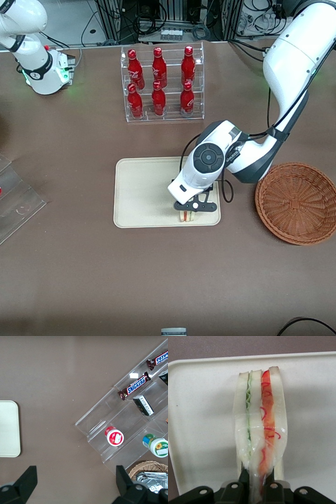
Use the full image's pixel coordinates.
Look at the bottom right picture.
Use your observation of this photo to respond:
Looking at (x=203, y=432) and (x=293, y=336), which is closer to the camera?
(x=293, y=336)

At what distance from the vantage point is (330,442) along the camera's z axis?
0.783 ft

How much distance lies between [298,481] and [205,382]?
0.618 feet

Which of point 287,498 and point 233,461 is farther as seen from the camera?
point 233,461

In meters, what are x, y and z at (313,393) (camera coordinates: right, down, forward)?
(0.079, -0.034, 0.221)

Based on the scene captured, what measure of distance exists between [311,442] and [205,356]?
0.580ft

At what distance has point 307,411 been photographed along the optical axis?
227 millimetres

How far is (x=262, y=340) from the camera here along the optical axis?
20.6 centimetres

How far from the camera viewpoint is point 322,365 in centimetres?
21.1

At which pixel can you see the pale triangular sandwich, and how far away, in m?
(260, 423), 0.156 m

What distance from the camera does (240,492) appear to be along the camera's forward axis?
114 mm

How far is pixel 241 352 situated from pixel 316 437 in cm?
14.8

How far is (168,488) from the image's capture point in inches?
10.30

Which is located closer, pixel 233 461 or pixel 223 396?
pixel 223 396

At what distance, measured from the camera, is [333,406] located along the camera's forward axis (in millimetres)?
225

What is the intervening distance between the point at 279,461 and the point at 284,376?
0.12 meters

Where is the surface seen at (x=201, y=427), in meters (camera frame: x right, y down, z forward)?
(-0.063, 0.009, 0.235)

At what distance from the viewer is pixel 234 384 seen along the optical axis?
0.718 ft
